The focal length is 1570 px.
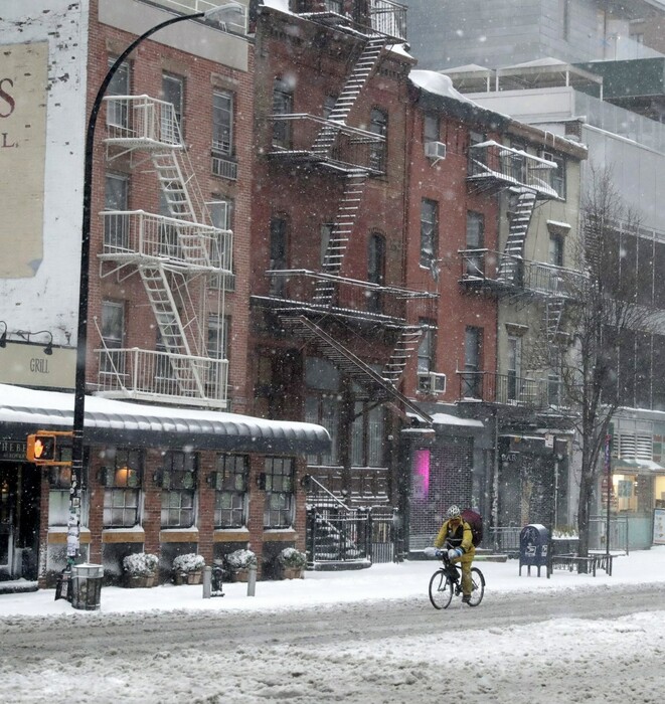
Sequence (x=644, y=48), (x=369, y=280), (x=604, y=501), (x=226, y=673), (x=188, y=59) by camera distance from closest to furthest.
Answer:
(x=226, y=673)
(x=188, y=59)
(x=369, y=280)
(x=604, y=501)
(x=644, y=48)

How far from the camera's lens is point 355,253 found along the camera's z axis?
143ft

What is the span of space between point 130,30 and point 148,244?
483cm

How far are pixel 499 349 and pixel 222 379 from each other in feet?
48.3

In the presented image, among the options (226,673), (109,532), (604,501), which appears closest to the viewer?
(226,673)

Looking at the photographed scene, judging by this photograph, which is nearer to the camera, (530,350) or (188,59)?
(188,59)

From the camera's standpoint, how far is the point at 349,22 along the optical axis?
4247 cm

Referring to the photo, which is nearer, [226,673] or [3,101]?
[226,673]

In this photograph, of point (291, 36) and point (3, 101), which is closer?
point (3, 101)

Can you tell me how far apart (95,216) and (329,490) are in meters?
11.4

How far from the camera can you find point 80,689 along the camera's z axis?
15258 mm

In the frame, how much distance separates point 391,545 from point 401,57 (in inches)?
550

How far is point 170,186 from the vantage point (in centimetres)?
3672

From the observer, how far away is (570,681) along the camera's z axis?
17125 millimetres

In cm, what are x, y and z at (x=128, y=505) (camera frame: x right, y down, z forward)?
(-410, 308, 3156)

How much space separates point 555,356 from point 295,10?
13.0 meters

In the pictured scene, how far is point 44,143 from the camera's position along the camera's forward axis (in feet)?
113

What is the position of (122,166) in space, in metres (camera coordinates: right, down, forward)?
(-4.74, -4.19, 35.47)

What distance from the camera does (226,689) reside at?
15484 millimetres

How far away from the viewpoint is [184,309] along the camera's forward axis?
36.7 meters

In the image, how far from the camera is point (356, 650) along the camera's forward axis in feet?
63.0

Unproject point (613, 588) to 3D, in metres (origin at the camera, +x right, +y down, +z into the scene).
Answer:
(6.23, 5.26, 34.88)

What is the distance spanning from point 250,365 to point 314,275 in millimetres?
2824
